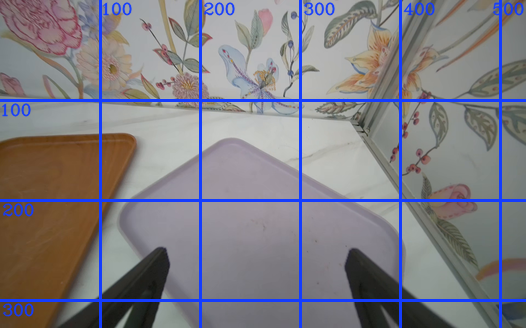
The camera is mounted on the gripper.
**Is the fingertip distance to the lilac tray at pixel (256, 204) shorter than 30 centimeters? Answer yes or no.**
yes

